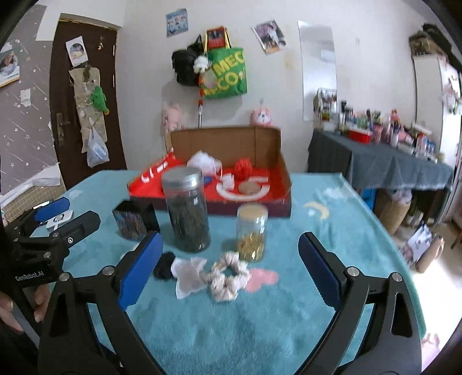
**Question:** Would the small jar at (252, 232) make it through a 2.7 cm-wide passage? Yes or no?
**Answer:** no

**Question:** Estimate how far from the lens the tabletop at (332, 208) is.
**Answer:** 35 cm

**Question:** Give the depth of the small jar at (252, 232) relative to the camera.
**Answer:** 22 cm

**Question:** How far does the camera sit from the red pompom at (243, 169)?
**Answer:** 48 cm

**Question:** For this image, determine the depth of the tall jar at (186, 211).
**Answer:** 23 cm

